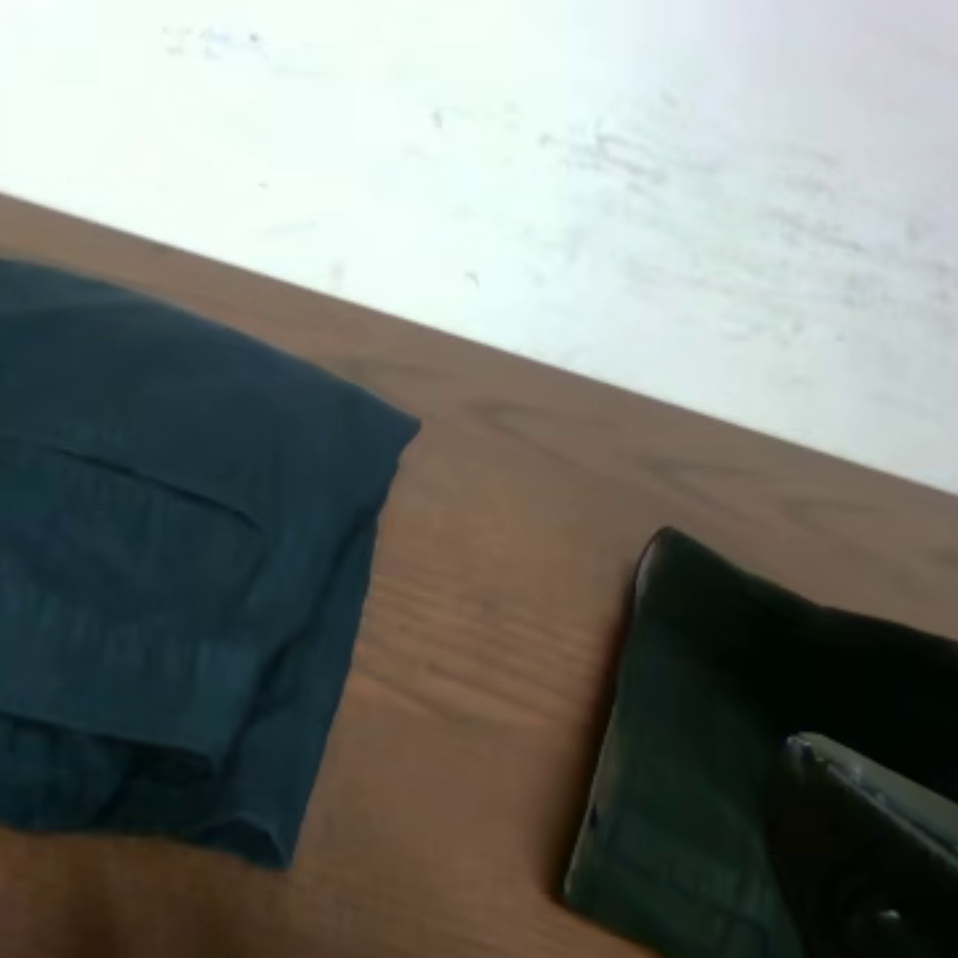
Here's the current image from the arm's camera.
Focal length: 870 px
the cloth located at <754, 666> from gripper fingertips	0.319 m
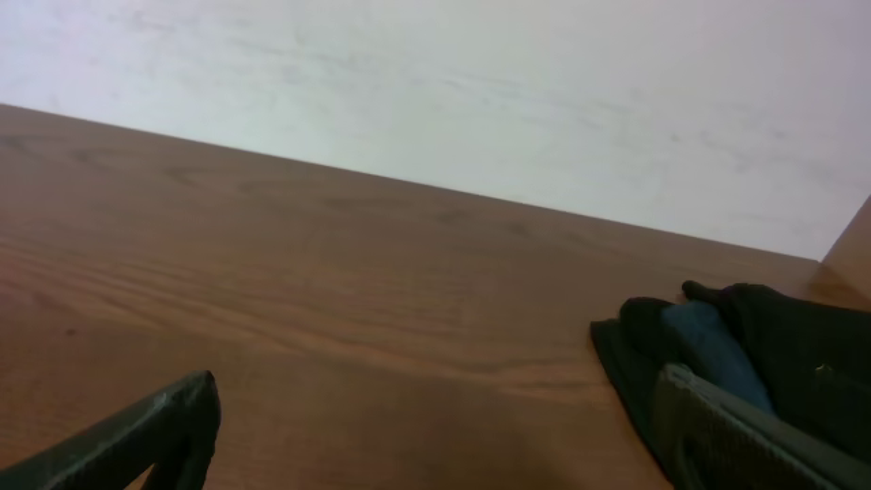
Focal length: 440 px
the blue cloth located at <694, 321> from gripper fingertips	0.384 m
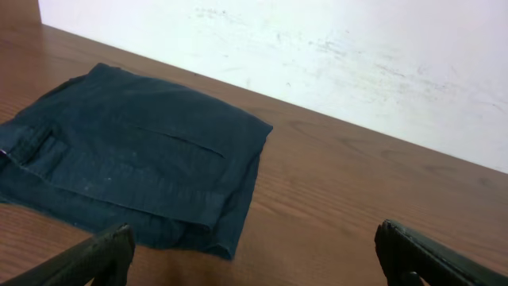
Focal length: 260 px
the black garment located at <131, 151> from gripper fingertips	0.220 m
